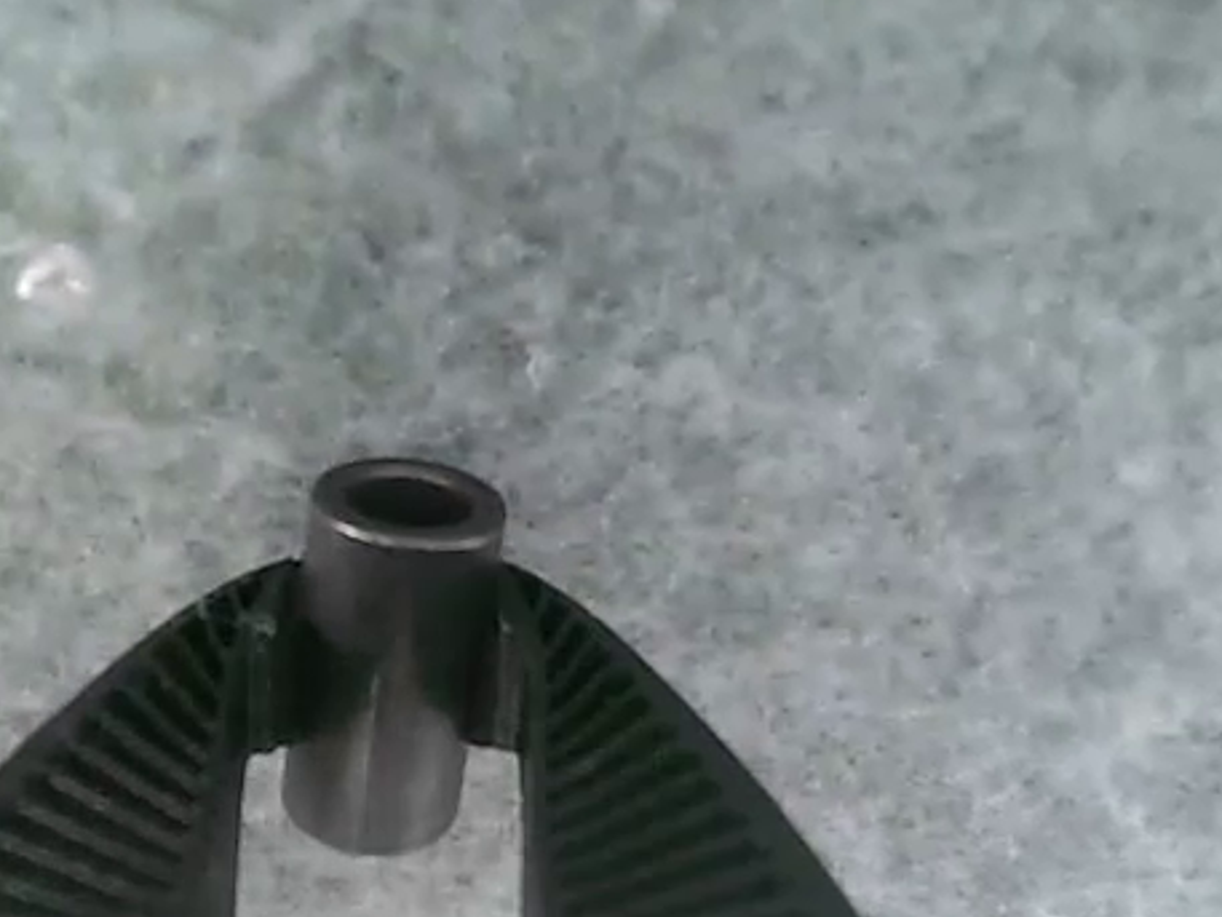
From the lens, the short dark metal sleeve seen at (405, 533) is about 10.7 centimetres away.
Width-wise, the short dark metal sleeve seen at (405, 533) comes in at 1.7 centimetres.
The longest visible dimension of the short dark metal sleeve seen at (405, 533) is 3.9 centimetres.
